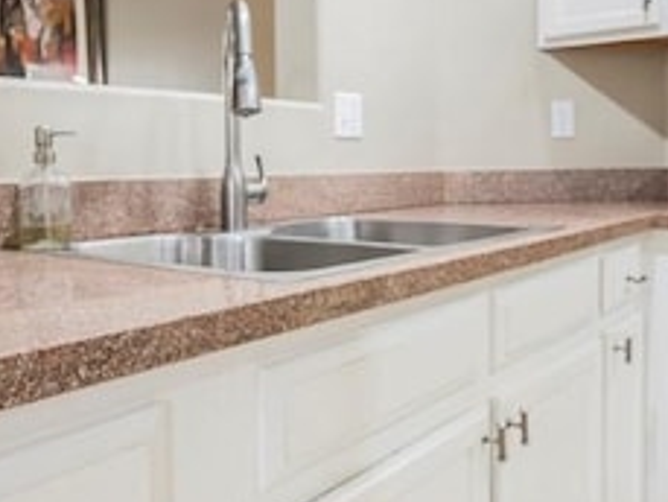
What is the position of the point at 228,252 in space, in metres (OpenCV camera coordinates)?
(-0.20, 0.00, 1.43)

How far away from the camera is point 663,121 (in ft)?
8.05

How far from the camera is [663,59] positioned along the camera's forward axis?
2.44 m

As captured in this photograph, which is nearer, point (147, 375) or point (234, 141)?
point (147, 375)

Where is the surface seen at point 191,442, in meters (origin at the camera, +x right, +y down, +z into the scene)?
(-0.13, 0.17, 0.71)

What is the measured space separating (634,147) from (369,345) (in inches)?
70.8

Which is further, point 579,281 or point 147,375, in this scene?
point 579,281

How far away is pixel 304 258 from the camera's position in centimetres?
150

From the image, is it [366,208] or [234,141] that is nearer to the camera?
[234,141]

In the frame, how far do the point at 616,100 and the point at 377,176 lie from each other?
88 cm

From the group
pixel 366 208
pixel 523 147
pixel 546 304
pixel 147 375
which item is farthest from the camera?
pixel 523 147

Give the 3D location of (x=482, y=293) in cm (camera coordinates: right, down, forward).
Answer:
(21, 6, 117)

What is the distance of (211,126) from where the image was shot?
159 centimetres

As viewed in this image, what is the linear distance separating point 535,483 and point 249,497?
29.0 inches

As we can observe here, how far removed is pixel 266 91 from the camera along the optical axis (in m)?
2.73

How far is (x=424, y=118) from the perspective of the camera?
2223 mm

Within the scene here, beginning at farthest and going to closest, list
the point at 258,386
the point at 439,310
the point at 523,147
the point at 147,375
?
the point at 523,147
the point at 439,310
the point at 258,386
the point at 147,375

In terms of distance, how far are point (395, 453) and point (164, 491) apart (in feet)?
1.27

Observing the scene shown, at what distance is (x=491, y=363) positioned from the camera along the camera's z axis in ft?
3.97

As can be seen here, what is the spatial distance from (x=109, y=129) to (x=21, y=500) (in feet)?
3.12

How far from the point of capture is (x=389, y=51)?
2.05 meters

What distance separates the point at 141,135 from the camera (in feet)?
4.79

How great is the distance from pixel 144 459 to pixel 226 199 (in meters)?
0.87
